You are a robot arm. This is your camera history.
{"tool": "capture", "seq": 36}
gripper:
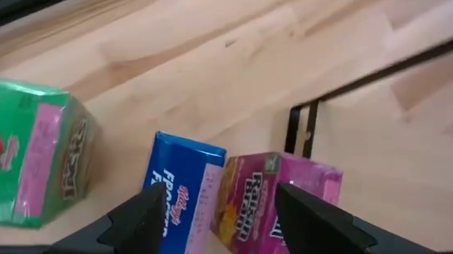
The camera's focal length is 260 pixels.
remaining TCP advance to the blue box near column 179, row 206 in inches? 0.8 inches
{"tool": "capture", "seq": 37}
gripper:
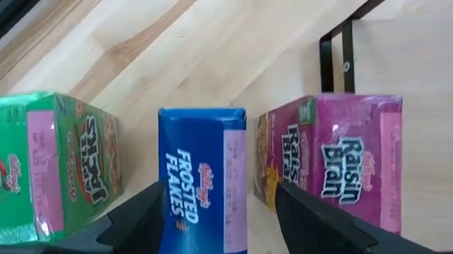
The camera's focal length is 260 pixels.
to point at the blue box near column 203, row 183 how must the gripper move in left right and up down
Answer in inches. left 0.3 inches, then up 0.1 inches
